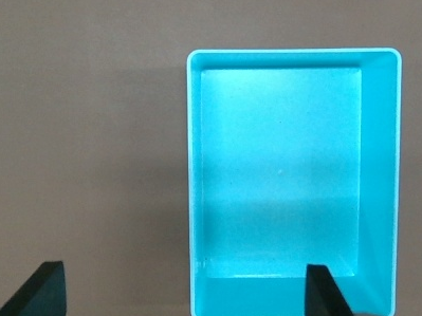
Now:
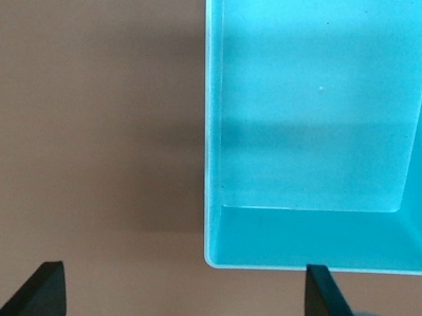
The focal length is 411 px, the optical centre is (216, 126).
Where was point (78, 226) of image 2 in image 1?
[80, 303]
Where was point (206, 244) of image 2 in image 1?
[192, 304]
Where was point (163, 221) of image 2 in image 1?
[155, 294]
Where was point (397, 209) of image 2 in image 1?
[355, 273]
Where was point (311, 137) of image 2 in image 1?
[276, 213]
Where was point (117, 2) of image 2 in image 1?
[122, 111]
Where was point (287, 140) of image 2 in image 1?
[257, 215]
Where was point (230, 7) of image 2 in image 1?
[206, 113]
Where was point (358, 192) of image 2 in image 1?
[320, 260]
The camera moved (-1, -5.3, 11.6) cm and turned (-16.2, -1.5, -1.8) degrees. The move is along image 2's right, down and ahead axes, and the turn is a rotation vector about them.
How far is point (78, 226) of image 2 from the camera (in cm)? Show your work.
In image 1: (80, 303)
Lens distortion: small
With the camera's turn undone = (80, 303) rotated by (16.2, 1.5, 1.8) degrees = (98, 173)
Parallax in y = 173 - 226 = -53 px
Pixels from centre = 173 - 126 = 47 px
Depth = (focal length · move down - pixels from centre · move ahead) / parallax = (411 · (-5.3) - 47 · 11.6) / (-53) = (-2178.3 - 545.2) / (-53) = -2723.5 / (-53) = 51.4 cm
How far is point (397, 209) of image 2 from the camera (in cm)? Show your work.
In image 1: (355, 273)
Lens distortion: small
With the camera's turn undone = (355, 273) rotated by (16.2, 1.5, 1.8) degrees = (356, 156)
Parallax in y = 156 - 209 = -53 px
Pixels from centre = 156 - 126 = 30 px
Depth = (focal length · move down - pixels from centre · move ahead) / parallax = (411 · (-5.3) - 30 · 11.6) / (-53) = (-2178.3 - 348) / (-53) = -2526.3 / (-53) = 47.7 cm
